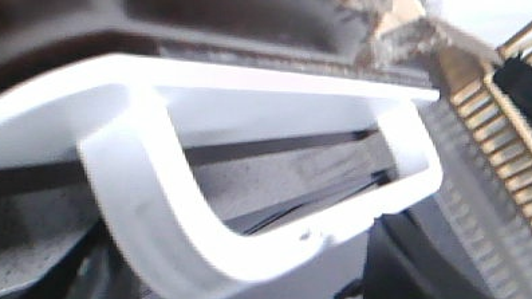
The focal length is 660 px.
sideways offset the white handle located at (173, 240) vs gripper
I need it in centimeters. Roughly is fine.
Relative to the jaws, the side-to-side position of the white handle located at (173, 240) is 1 cm left.
